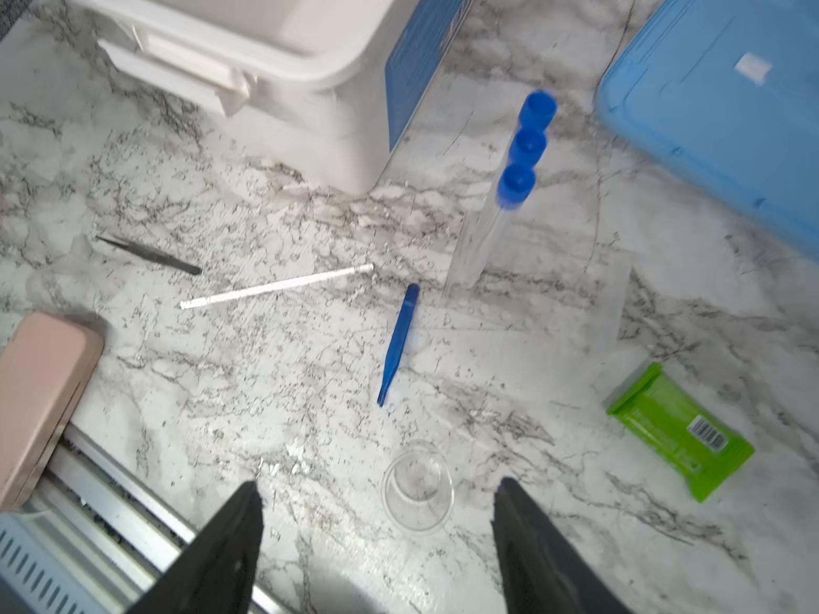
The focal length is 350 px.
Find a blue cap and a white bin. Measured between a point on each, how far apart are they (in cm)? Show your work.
Blue cap: pixel (538, 112), depth ≈ 16.9 cm
White bin: pixel (310, 75), depth ≈ 18.1 cm
Difference in the image plane ≈ 11.4 cm
Depth difference = 18.1 − 16.9 = 1.2 cm
Distance = √(difference in the image plane² + depth difference²) = √(11.4² + 1.2²) = 11.5 cm
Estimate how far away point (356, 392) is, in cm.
31.3
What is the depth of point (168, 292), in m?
0.360
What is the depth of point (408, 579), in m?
0.276
